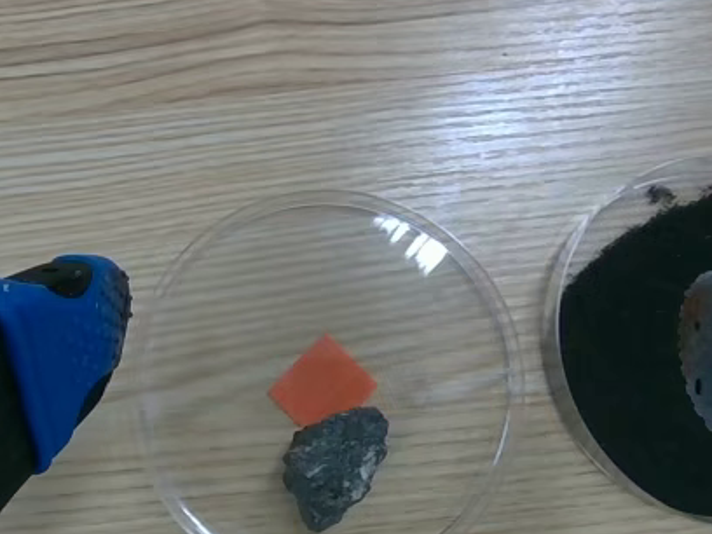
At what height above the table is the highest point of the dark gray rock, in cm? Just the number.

2

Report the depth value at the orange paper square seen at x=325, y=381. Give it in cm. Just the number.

17

